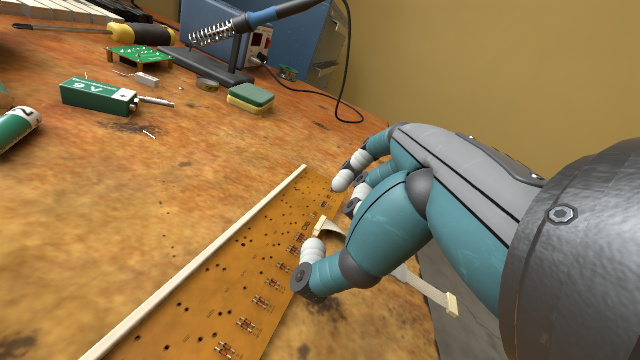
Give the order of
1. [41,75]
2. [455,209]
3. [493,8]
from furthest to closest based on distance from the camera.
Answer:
[493,8], [41,75], [455,209]

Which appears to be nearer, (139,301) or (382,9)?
(139,301)

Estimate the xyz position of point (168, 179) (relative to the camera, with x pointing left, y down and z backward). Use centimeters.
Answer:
(11.2, 0.0, -17.7)

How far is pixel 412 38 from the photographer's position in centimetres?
140.3

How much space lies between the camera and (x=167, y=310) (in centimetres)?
11.0

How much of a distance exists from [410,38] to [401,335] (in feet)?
5.36

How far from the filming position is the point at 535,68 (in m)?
1.36

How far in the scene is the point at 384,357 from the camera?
0.13 m

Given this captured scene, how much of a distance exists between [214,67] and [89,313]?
382mm

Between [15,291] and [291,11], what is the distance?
38.1 cm

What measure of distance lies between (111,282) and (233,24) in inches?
14.65

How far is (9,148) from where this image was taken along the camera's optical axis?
147mm

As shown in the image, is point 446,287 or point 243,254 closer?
point 243,254

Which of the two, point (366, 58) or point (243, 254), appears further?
point (366, 58)

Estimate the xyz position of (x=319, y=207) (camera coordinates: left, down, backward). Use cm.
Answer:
(0.0, 2.5, -21.6)

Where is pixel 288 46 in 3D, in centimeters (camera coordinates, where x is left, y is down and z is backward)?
(10.0, -42.3, -75.7)

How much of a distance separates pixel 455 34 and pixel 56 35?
1.66 metres

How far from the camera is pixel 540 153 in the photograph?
1554mm

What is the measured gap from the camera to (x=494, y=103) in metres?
1.47

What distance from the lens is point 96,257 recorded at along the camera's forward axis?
118mm

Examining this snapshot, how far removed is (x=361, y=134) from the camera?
0.46 m

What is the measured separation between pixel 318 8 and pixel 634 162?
830 mm

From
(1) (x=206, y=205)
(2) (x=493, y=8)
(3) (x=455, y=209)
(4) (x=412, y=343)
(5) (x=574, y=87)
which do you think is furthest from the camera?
(5) (x=574, y=87)
